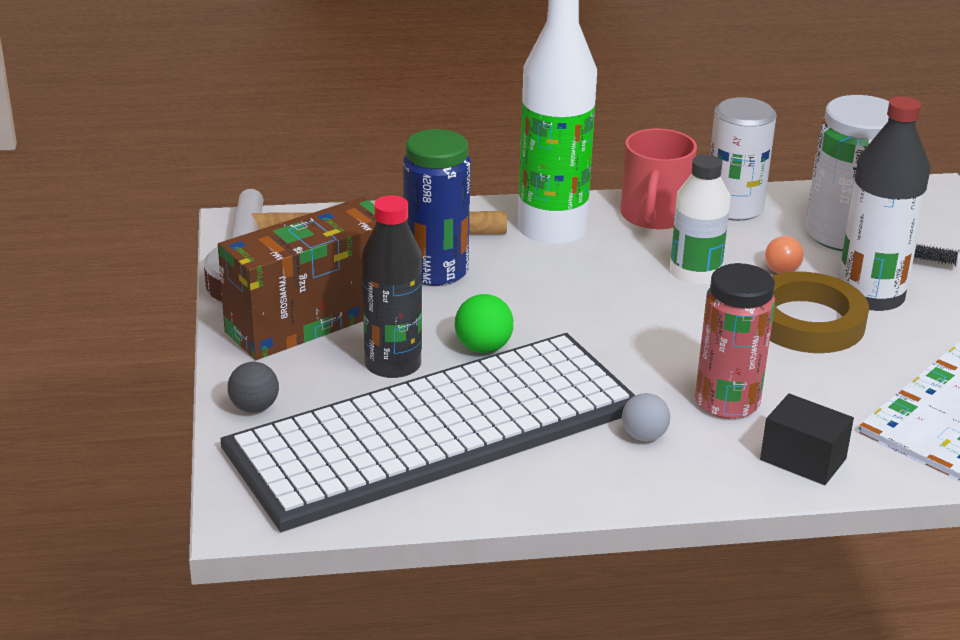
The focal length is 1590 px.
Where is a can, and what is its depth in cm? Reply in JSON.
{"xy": [744, 152], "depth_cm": 170.8}
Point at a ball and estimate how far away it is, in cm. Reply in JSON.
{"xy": [646, 417], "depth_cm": 139.1}
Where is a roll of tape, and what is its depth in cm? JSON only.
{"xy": [818, 332], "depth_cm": 152.8}
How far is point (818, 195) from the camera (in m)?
1.69
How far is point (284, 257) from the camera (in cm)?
147.6
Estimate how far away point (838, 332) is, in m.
1.53
